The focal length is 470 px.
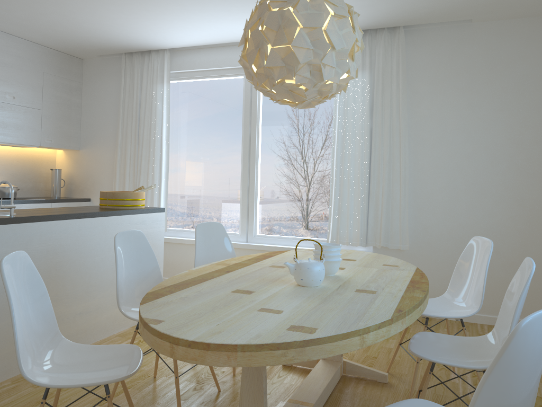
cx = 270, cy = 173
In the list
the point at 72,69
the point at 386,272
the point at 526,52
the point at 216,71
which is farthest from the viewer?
the point at 72,69

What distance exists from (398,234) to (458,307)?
1.53 metres

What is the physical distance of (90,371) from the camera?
1.80m

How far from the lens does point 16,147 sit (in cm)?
538

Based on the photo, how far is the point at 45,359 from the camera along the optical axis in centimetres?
183

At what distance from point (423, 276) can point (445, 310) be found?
0.57 metres

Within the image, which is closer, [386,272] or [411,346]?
[411,346]

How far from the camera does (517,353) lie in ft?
3.54

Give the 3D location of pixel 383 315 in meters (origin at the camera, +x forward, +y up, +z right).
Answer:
(1.69, -0.51, 0.41)

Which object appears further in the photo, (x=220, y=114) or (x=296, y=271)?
(x=220, y=114)

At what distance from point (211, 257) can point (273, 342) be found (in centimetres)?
205

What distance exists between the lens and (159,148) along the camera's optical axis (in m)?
5.43

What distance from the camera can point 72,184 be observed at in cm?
594

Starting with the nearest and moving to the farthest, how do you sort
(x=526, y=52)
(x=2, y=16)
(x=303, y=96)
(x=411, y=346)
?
(x=411, y=346) < (x=303, y=96) < (x=526, y=52) < (x=2, y=16)

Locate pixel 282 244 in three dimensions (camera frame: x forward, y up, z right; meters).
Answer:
(4.94, -0.74, 0.12)

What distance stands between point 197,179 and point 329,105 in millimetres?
1733

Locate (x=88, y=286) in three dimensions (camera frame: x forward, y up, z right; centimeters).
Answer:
(334, -80, -131)

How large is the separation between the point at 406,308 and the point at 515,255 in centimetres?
280

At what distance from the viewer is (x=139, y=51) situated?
5.56 meters

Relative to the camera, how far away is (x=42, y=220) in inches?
117

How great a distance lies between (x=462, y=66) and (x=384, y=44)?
0.74 metres

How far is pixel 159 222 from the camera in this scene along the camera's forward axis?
13.6 feet
